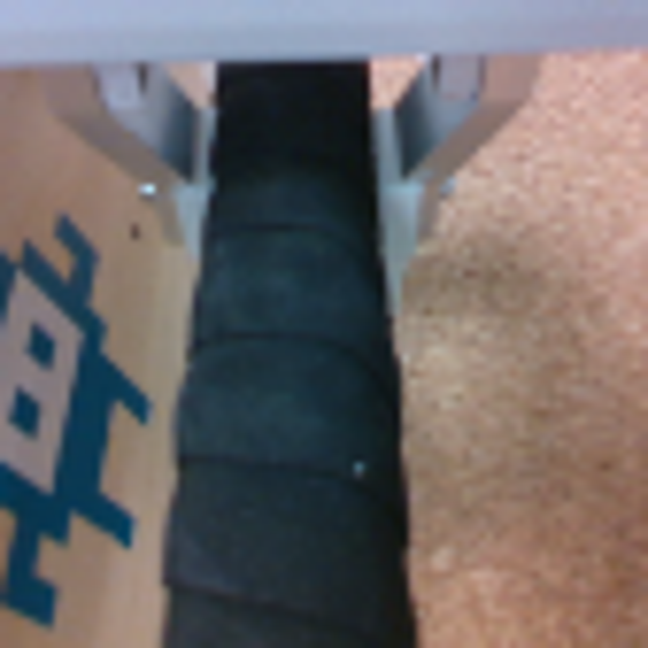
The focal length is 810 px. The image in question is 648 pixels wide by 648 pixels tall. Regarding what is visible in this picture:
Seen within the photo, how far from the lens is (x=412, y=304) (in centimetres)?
29.6

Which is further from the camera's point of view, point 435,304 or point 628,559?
point 435,304

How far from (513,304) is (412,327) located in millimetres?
36

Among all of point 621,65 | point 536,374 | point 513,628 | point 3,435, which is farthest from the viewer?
point 621,65

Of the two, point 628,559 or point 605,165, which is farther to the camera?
point 605,165

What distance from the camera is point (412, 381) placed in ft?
0.909

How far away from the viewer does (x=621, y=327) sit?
26.5cm

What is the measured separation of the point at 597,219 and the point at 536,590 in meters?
0.135

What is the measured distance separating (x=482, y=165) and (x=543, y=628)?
17.9 cm

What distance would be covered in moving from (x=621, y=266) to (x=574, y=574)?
0.355ft

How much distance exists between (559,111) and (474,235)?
0.068 m

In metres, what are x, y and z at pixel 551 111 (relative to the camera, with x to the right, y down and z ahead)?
(0.089, -0.086, 0.330)

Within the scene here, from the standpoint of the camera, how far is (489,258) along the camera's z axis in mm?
297

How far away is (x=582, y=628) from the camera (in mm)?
218

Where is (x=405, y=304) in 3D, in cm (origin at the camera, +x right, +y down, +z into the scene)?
(2.7, -0.8, 29.7)

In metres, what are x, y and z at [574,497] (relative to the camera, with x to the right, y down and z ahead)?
(0.071, 0.051, 0.239)

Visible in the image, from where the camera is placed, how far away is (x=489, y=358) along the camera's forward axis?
274 mm

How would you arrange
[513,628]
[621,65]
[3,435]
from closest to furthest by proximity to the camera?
[3,435], [513,628], [621,65]

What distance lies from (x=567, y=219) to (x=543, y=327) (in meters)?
0.048

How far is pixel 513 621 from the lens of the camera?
22.4 cm

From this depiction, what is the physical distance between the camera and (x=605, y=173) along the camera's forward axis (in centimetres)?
30.4

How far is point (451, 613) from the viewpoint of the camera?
0.230 m

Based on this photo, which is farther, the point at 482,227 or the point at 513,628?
the point at 482,227
